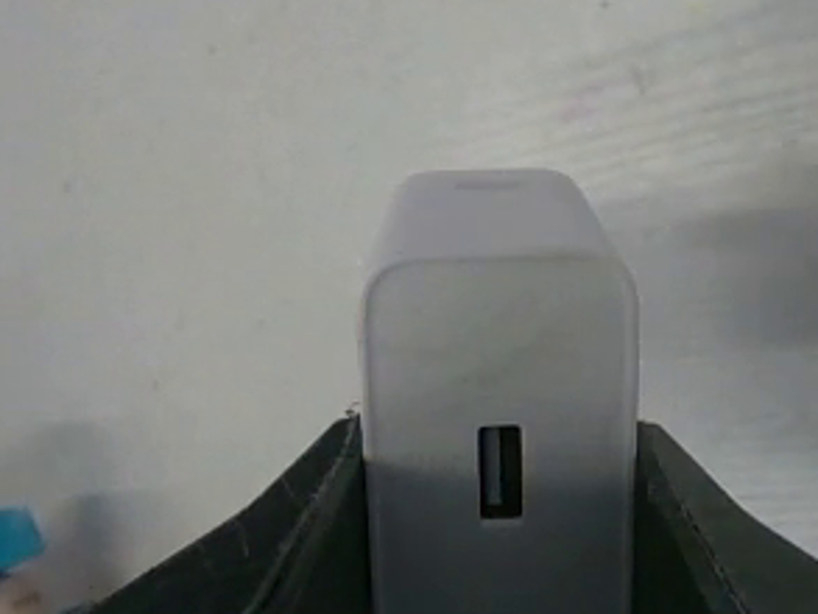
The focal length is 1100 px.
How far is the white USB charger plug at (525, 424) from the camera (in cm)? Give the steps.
Physical size ≈ 3.0 cm
Endpoints: (364, 424), (635, 424)
Apparent size = 635 − 364 = 271 px
Depth = focal length × physical size ÷ apparent size = 1100 × 3.0 ÷ 271 = 12.2 cm
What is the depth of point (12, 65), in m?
0.35
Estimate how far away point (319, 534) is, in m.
0.10
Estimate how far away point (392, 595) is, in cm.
12.8
